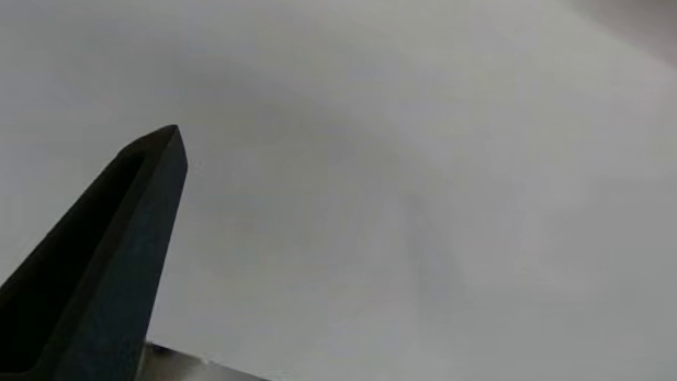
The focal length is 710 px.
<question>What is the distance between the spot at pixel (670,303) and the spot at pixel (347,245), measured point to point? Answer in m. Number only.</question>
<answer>0.157</answer>
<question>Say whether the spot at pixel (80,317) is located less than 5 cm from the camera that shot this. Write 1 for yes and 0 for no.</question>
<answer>0</answer>
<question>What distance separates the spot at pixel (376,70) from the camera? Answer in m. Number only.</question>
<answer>0.262</answer>
